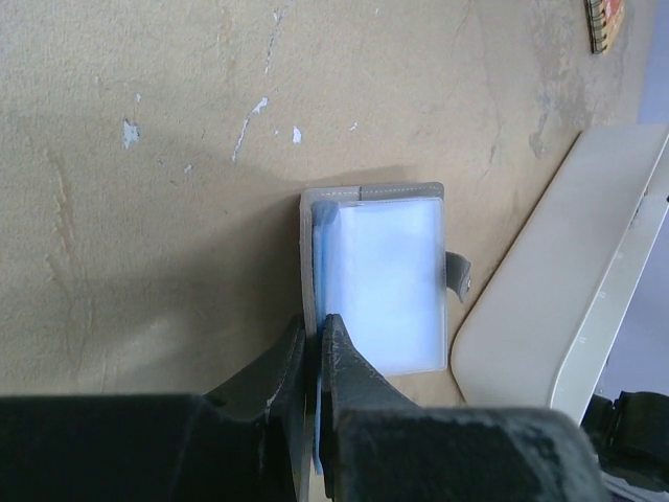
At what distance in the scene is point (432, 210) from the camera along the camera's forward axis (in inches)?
7.78

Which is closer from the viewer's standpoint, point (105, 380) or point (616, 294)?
point (105, 380)

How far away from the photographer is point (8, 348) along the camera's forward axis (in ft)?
0.405

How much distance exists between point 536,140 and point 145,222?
34.0 centimetres

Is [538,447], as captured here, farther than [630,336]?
No

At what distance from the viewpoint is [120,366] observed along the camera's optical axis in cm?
14.7

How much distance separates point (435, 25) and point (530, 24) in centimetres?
13.3

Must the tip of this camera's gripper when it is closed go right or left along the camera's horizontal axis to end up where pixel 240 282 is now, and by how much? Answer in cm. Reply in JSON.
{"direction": "left", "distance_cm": 3.5}

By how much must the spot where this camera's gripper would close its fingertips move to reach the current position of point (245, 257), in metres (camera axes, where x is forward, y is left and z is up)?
(0.028, 0.033, 0.023)

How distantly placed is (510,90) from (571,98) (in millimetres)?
134

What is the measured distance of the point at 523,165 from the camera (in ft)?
1.155

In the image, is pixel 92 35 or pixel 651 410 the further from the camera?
pixel 651 410

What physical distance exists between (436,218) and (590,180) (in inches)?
9.83

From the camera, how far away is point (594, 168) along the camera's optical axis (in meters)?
0.372

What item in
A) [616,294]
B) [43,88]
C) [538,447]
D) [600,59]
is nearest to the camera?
[538,447]

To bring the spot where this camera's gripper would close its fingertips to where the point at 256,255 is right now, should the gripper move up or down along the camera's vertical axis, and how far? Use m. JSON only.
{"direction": "up", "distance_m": 0.024}

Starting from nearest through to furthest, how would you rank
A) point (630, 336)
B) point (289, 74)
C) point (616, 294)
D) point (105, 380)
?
point (105, 380)
point (289, 74)
point (616, 294)
point (630, 336)

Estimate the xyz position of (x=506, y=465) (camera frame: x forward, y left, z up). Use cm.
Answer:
(3.0, -1.2, -1.6)

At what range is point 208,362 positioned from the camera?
0.172 meters

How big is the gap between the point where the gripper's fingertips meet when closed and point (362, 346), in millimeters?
55

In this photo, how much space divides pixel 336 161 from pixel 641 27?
0.571 m

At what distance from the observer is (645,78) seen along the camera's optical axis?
1.935 ft

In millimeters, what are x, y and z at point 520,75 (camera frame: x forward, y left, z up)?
(320, -143, 142)

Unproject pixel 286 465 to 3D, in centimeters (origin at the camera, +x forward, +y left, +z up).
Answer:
(6.8, 0.9, -3.6)

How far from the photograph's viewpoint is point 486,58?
28.2 centimetres

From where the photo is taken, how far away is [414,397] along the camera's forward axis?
0.296 metres

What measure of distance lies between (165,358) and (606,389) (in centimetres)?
79.1
